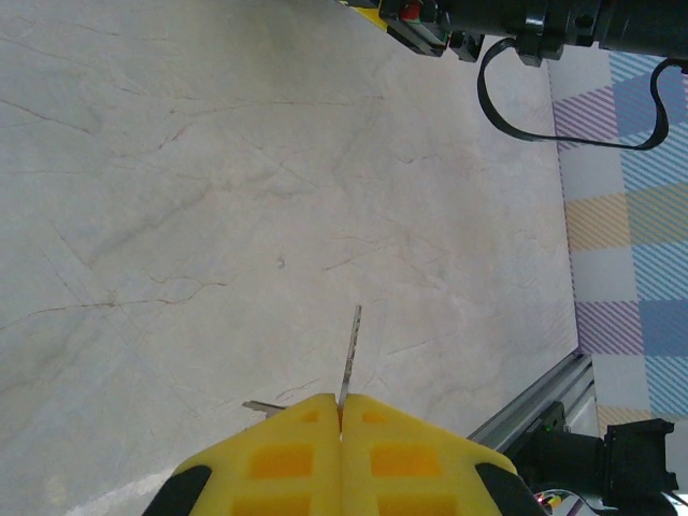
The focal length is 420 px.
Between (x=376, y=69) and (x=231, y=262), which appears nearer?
(x=231, y=262)

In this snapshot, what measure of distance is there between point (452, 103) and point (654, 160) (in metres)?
0.46

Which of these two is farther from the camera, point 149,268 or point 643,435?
point 643,435

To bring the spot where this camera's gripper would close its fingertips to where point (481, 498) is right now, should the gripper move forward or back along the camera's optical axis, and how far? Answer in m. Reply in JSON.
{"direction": "back", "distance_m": 0.037}

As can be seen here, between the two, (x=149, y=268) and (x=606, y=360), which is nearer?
(x=149, y=268)

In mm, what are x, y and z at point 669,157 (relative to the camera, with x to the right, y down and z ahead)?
(506, -156, 638)

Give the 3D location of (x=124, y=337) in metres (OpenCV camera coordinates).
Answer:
(-0.084, 0.031, 0.166)

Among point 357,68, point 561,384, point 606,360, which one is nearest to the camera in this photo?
point 357,68

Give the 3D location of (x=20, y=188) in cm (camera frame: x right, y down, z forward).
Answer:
(-11.0, -2.5, 14.5)

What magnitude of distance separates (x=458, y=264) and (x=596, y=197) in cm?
46.9

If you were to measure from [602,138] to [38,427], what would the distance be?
2.672 feet

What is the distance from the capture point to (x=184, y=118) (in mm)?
193

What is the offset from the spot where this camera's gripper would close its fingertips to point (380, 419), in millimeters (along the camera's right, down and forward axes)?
(7, -5, -15)

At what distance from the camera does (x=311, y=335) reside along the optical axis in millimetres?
240

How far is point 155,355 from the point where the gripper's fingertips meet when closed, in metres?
0.11

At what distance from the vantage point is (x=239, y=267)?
8.20 inches

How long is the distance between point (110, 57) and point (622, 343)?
2.601ft

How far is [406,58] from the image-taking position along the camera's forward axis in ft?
1.14

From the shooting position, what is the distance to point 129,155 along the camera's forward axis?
173 mm

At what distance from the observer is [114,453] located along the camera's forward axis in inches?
6.27

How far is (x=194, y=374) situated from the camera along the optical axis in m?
0.19

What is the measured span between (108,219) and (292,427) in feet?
0.43

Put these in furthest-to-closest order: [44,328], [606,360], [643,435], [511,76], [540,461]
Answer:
1. [606,360]
2. [511,76]
3. [540,461]
4. [643,435]
5. [44,328]

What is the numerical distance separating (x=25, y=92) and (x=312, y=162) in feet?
0.47

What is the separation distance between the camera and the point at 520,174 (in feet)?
1.74

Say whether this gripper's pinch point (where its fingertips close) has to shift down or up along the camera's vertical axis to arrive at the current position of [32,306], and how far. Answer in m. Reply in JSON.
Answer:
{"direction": "up", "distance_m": 0.019}

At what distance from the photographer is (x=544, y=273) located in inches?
22.27
